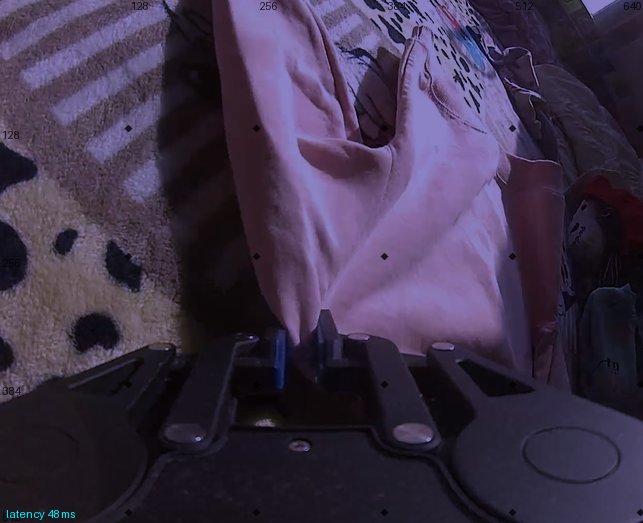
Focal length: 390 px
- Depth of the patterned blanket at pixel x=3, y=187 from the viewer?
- The depth is 99 millimeters.
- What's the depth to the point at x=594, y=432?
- Roughly 55 millimeters from the viewpoint.
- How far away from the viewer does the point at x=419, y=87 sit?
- Maybe 285 millimeters.
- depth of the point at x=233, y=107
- 153 millimeters.
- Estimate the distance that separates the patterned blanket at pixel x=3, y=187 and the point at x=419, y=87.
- I get 292 millimeters.
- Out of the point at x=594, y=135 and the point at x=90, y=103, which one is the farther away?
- I'd go with the point at x=594, y=135.
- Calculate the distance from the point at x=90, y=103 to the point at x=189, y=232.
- Approximately 69 millimeters.
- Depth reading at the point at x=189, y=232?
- The camera is 144 millimeters from the point at x=189, y=232.
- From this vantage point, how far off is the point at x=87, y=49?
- 129 millimeters, roughly.
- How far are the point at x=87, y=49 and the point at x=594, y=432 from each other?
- Around 215 millimeters.
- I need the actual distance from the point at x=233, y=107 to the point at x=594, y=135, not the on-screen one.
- They're about 1136 millimeters apart.
